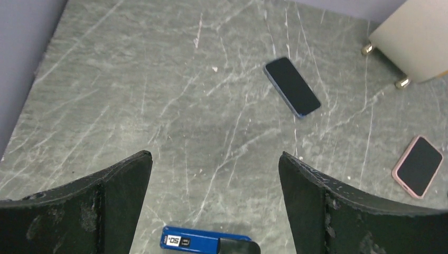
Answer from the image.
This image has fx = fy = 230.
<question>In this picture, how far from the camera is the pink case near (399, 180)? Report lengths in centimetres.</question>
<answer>49 centimetres</answer>
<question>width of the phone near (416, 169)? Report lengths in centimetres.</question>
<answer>9 centimetres</answer>
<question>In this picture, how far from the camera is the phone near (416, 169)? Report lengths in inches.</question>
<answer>20 inches</answer>
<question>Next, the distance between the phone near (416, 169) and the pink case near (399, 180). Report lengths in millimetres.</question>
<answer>60 millimetres</answer>
